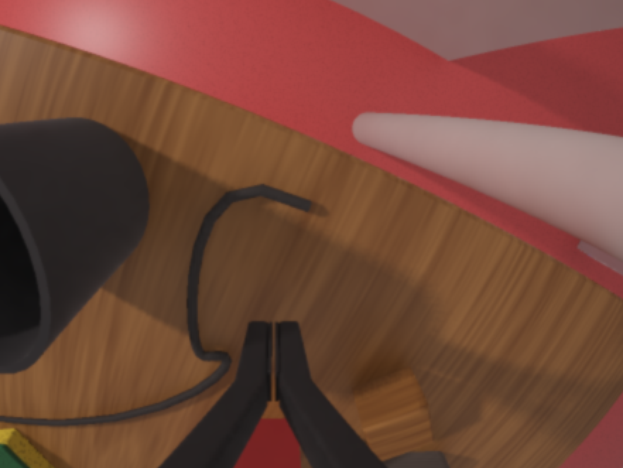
Depth to the sponge at <10, 465>, please.
A: 10cm
B: 17cm
C: 29cm
D: 6cm
B: 17cm
Pixel <150, 109> closer than pixel <379, 48>?
A: No
B: Yes
B: Yes
Tell me: pixel <10, 290> or pixel <98, 375>, which is nearer the camera?
A: pixel <98, 375>
B: pixel <10, 290>
B: pixel <10, 290>
what depth is pixel <608, 400> at
A: 75cm
B: 25cm
C: 43cm
B: 25cm
